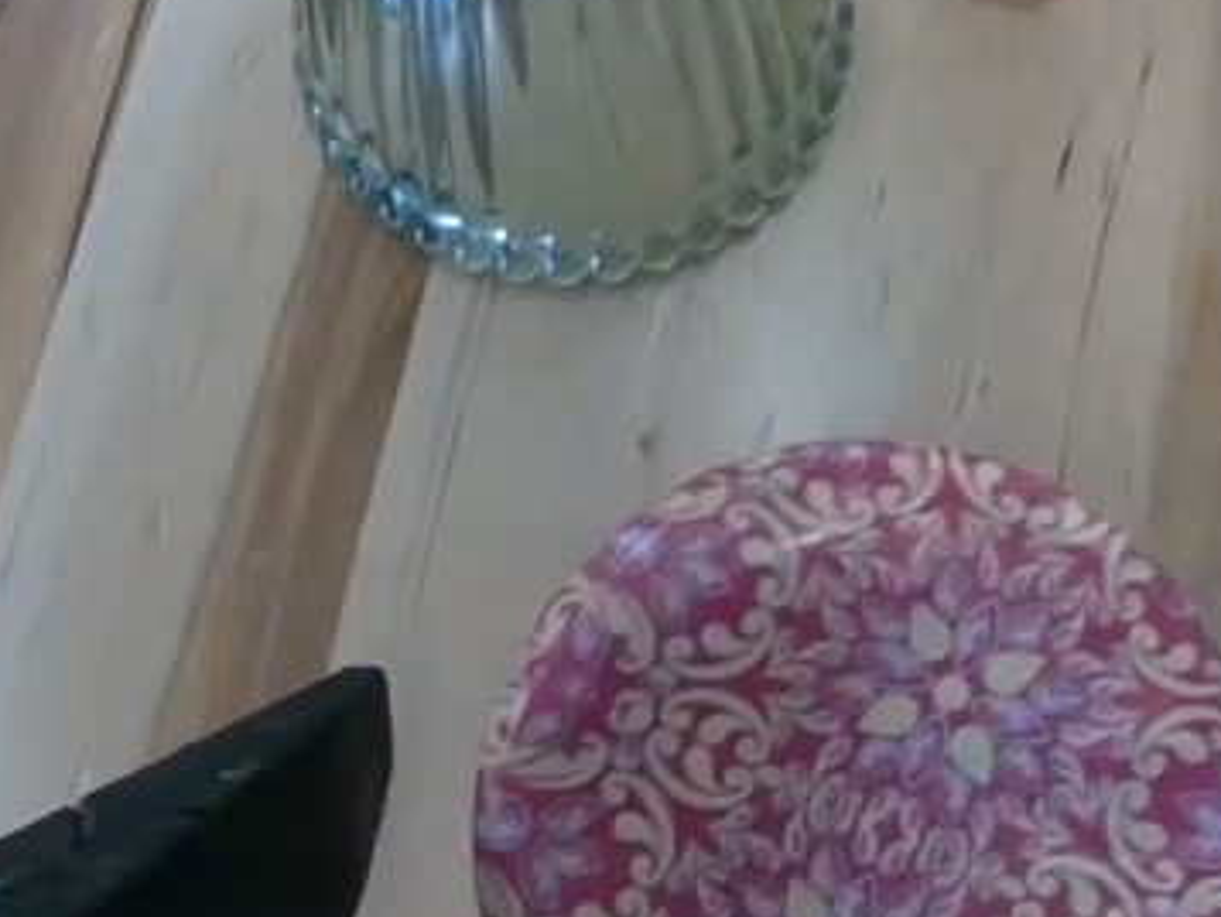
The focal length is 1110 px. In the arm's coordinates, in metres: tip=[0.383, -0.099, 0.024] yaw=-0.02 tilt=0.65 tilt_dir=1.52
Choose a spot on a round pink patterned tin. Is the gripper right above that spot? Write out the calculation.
Round pink patterned tin: at (877, 775)
Spot straight below the gripper: (780, 743)
Offset right in the image ~ 0.005 m
Offset up in the image ~ -0.005 m
Image right, in the arm's axes = (cos(yaw), sin(yaw)) = (cos(-0.02), sin(-0.02)) = (1.000, -0.020)
Image up, in the arm's axes = (-sin(yaw), cos(yaw)) = (0.020, 1.000)
Move = offset right * image right + offset up * image up = 0.005 * (1.000, -0.020) + (-0.005) * (0.020, 1.000) = (0.005, -0.005) m
Goal = tip + move = (0.383, -0.099) + (0.005, -0.005) = (0.388, -0.104) m
Distance to move = sqrt(0.005**2 + (-0.005)**2) = 0.007 m
Lined up (within 0.02 m)? 0.007 < 0.02, so yes
